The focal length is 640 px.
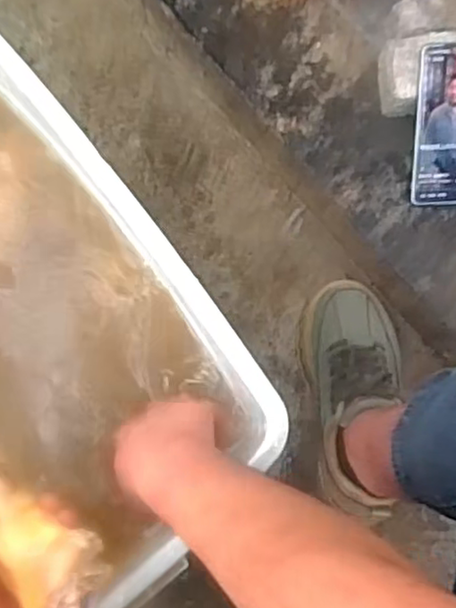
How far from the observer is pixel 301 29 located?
790 millimetres

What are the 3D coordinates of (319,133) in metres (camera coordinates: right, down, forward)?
(0.105, -0.196, 0.766)

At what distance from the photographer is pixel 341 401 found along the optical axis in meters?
0.690

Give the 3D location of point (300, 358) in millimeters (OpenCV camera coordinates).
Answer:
(88, 66, 784)

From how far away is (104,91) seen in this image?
857 millimetres

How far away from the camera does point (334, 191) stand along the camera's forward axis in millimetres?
756

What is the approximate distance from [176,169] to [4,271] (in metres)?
0.287

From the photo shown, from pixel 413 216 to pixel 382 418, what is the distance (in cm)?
24.7

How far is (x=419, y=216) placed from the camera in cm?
75.4

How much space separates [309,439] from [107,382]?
289 mm

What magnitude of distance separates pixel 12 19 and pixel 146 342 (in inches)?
21.30

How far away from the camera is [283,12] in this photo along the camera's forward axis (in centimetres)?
79.6

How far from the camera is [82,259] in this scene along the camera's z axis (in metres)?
0.624

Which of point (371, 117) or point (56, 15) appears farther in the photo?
point (56, 15)

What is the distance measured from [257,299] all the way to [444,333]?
0.771ft

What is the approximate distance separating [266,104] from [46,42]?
321 mm

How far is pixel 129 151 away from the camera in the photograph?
0.844m

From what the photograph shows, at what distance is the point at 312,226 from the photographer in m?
0.835

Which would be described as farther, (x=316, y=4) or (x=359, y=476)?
(x=316, y=4)

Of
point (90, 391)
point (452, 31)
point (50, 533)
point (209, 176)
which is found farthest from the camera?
point (209, 176)

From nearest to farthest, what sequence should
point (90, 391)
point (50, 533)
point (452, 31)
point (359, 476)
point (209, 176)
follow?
point (50, 533) < point (90, 391) < point (359, 476) < point (452, 31) < point (209, 176)

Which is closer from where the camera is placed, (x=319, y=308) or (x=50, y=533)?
(x=50, y=533)

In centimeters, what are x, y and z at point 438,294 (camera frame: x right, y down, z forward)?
(23.5, -1.0, 73.7)
